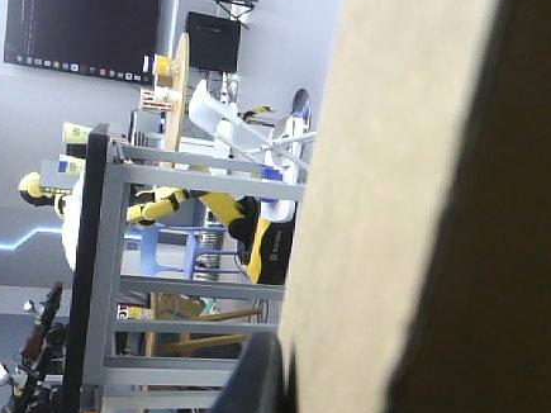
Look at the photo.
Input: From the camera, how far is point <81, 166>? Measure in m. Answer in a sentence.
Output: Point <81, 166> has a depth from the camera of 2.50 m.
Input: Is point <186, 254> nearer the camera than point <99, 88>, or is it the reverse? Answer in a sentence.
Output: Between point <99, 88> and point <186, 254>, the nearer to the camera turns out to be point <186, 254>.
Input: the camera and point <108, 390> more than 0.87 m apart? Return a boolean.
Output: true
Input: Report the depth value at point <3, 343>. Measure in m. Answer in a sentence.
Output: The estimated depth of point <3, 343> from the camera is 5.49 m.
